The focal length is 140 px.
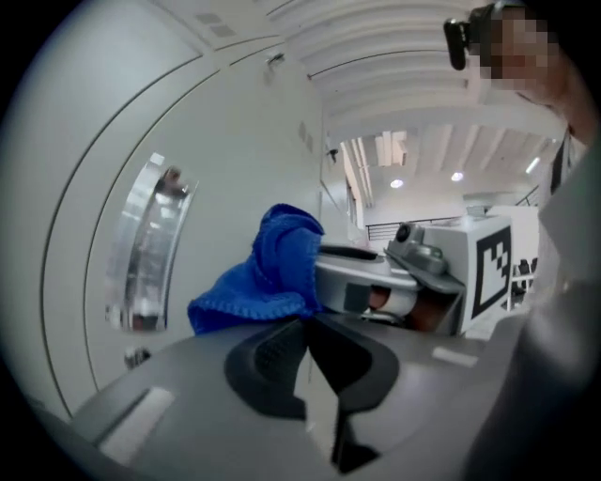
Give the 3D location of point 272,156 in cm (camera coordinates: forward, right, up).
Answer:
(18.2, -4.1, 12.0)

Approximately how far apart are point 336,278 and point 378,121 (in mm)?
1767

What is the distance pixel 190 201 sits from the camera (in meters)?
0.093

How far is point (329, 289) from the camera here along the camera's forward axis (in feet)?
0.274

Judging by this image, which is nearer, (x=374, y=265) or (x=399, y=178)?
(x=374, y=265)

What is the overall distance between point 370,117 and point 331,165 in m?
1.309

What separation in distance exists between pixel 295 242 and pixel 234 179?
3.99 inches

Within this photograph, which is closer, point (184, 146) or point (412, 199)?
point (184, 146)

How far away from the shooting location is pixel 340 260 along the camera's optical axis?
0.094 meters

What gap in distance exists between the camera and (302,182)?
25.6 centimetres

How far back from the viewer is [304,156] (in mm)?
272

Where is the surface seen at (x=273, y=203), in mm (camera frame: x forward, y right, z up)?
(181, -37, 49)

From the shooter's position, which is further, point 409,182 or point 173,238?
point 409,182

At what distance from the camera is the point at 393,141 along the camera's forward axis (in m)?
3.692

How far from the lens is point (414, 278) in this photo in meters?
0.071

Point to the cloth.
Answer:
(267, 277)

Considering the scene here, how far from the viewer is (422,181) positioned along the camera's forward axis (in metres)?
4.720

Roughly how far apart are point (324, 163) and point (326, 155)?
50 mm
